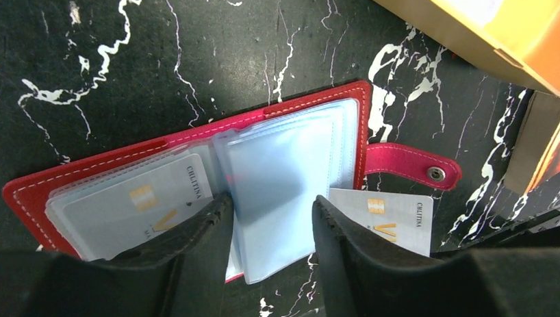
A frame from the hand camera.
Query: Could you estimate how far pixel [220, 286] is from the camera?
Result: 11.6 centimeters
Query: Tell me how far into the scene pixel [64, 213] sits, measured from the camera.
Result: 10.6 centimeters
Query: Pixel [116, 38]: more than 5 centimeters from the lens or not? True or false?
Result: true
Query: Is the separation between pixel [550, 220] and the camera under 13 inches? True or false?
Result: false
